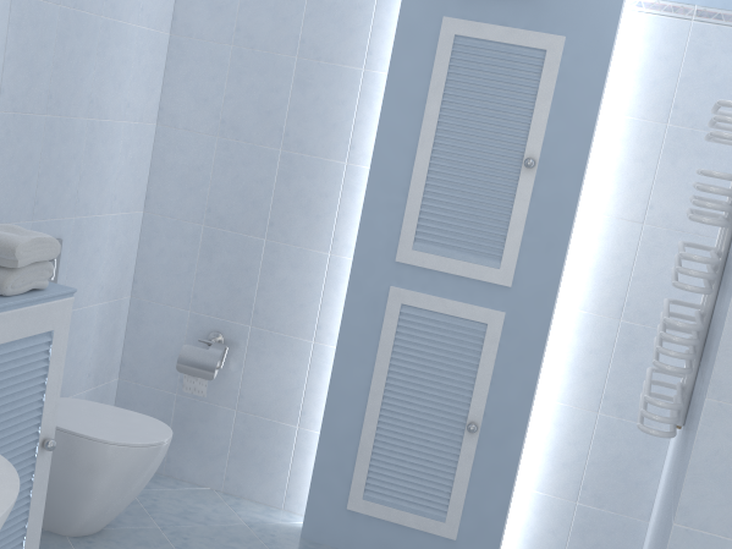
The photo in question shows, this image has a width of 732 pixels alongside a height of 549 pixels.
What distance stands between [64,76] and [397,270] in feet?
4.09

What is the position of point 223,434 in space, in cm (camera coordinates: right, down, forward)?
(-55, 62, 413)

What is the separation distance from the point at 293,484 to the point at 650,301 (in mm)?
1478

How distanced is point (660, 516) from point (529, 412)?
0.56 meters

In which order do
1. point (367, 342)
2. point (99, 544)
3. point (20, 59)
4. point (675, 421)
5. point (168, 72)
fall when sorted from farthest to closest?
point (168, 72) → point (367, 342) → point (99, 544) → point (20, 59) → point (675, 421)

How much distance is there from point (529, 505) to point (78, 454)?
158 cm

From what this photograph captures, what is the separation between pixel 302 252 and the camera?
3.97 m

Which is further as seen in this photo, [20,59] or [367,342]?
[367,342]

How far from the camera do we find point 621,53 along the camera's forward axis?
3.61 m

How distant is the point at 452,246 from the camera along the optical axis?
11.9 feet

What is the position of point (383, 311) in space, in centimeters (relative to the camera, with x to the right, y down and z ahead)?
(6, 13, 371)

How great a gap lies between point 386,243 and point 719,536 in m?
1.48

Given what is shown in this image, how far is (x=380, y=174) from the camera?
3.67 meters

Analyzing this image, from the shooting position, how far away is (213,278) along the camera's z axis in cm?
408

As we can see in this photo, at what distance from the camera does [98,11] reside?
3.52 metres

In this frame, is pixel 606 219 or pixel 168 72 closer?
pixel 606 219

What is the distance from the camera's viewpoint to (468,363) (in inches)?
144

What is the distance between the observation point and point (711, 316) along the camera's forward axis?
3.13m

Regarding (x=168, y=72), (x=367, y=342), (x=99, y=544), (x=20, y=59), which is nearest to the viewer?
(x=20, y=59)

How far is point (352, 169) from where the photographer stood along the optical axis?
12.8 feet

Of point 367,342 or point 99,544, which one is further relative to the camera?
point 367,342

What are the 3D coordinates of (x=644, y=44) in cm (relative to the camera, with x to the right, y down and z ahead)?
(91, -75, 359)

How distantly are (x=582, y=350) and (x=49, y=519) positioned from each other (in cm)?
188
